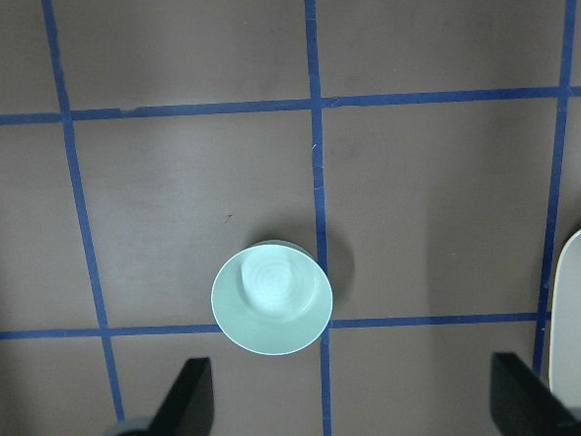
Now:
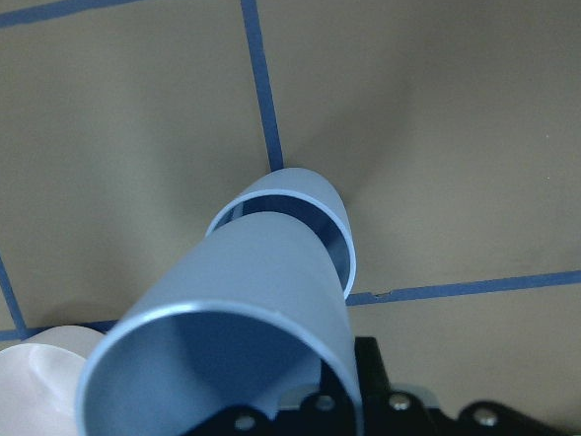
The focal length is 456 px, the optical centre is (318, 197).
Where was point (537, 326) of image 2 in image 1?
[243, 144]
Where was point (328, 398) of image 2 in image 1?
on the gripper
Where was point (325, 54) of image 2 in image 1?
out of view
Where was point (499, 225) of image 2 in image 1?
[211, 58]
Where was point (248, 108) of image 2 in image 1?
out of view
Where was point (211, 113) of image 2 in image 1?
out of view
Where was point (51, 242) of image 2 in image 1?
out of view
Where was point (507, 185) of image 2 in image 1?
[215, 26]
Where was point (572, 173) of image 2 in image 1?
[260, 20]
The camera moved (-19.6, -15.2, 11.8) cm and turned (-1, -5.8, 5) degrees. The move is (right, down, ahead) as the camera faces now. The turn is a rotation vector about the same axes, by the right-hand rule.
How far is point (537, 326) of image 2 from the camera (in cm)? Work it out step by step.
Match in image 1: (243, 144)
Lens distortion: small
Corrected for the turn = (243, 144) rotated by (1, 5.8, -5) degrees = (285, 141)
Shift in x = 285 - 537 = -252 px
Pixels from centre = 285 - 318 = -33 px
Depth = (focal length · move right - pixels from centre · move ahead) / shift = (456 · (-19.6) - (-33) · 11.8) / (-252) = (-8937.6 - (-389.4)) / (-252) = -8548.2 / (-252) = 33.9 cm
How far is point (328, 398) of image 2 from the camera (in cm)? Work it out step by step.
Match in image 1: it moves with the camera, so can't triangulate
Depth ≈ 11.5 cm
